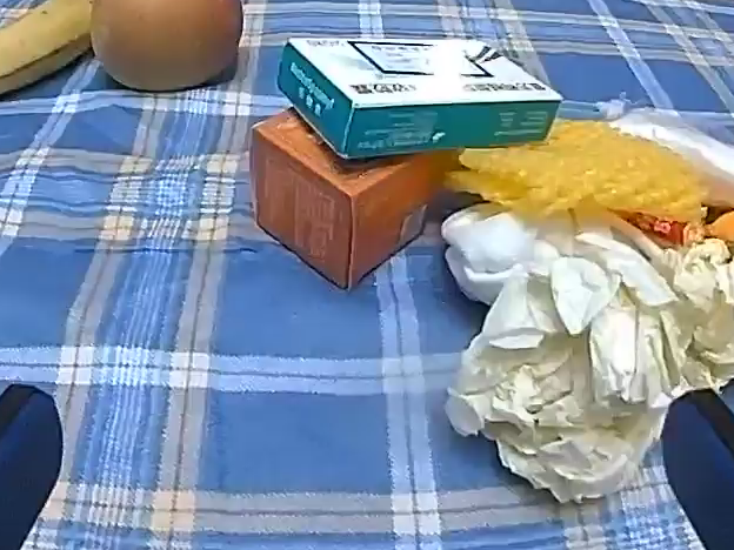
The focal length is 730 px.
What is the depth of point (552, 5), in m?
0.447
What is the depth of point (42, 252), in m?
0.249
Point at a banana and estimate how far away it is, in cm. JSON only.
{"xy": [20, 52], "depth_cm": 31.9}
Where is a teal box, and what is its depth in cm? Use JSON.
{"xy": [366, 94], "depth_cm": 21.6}
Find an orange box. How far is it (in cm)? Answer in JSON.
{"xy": [347, 216], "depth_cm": 22.7}
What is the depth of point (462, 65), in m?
0.259
